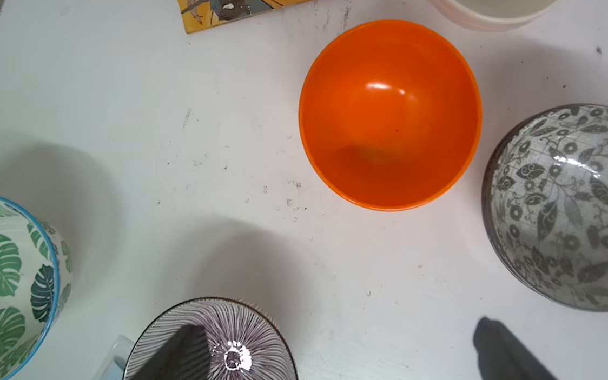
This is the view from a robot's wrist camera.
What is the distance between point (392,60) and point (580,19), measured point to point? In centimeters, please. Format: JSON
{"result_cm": 18.2}

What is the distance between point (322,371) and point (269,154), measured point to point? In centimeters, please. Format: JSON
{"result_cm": 16.4}

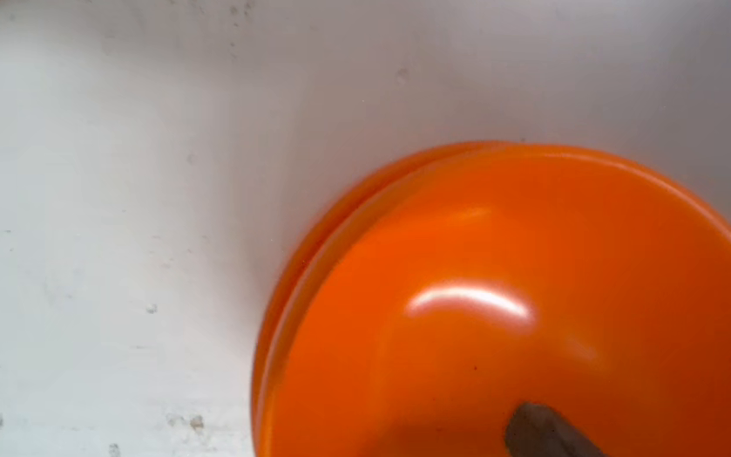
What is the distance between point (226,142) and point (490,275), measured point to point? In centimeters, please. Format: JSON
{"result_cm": 8.3}

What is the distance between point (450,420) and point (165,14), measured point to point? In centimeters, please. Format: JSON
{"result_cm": 13.4}

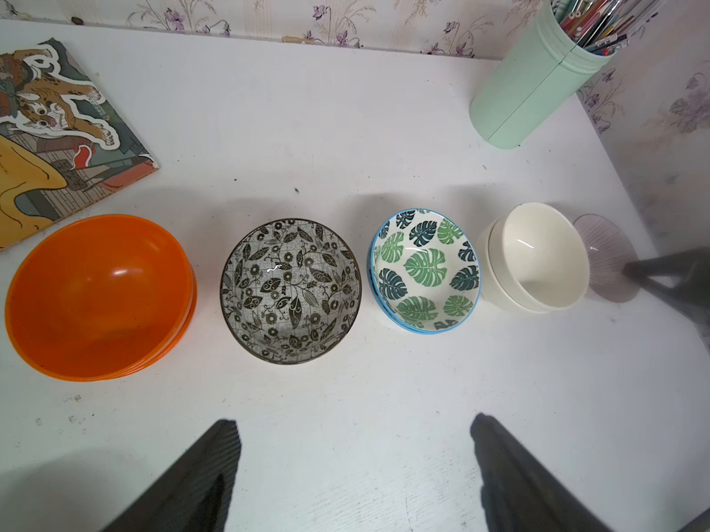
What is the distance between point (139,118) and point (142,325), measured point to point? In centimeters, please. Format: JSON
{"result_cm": 23.0}

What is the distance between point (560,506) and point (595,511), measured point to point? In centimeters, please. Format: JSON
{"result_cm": 42.9}

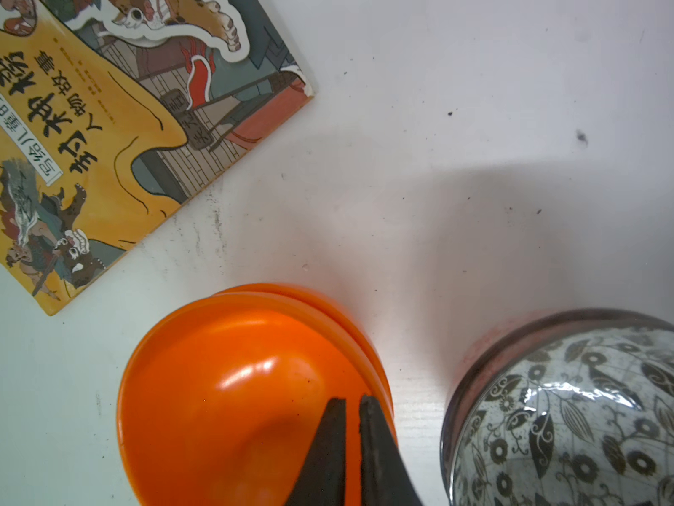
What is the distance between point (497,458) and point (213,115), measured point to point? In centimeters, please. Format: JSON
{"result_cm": 23.2}

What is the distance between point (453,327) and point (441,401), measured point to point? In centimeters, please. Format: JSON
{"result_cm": 4.5}

